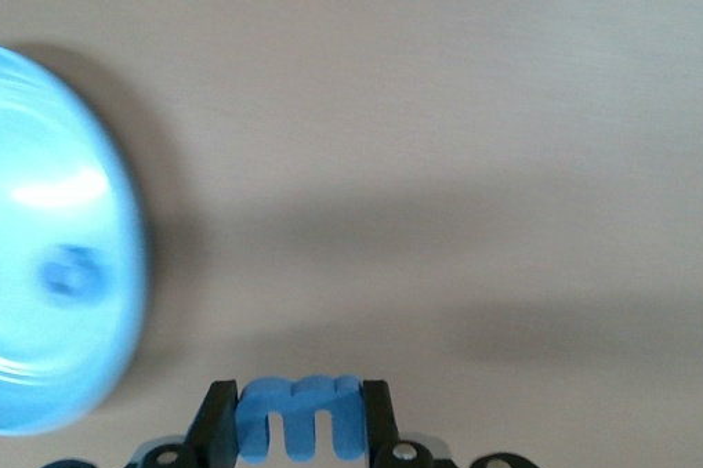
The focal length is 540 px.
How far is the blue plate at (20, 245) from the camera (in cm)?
27.5
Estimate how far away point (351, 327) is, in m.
0.236
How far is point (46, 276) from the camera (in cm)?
27.8
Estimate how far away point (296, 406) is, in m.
0.142
